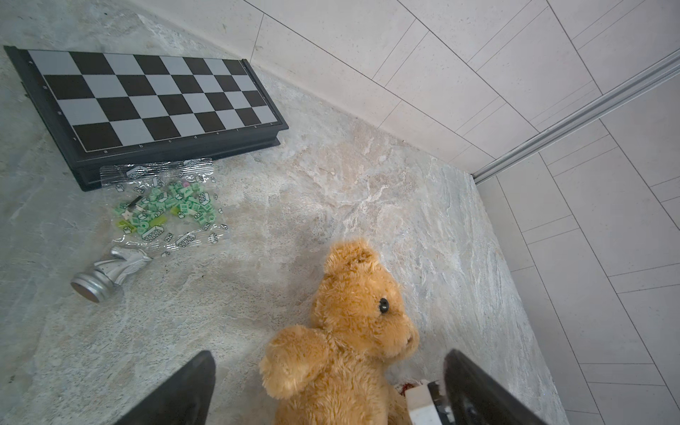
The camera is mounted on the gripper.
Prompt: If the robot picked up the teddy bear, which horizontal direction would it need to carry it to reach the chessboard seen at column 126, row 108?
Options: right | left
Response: left

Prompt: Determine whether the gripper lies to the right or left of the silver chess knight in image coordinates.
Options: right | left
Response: right

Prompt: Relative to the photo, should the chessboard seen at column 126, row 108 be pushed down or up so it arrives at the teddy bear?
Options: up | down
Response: down

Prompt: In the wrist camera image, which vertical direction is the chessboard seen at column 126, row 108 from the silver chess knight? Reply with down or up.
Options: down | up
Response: up

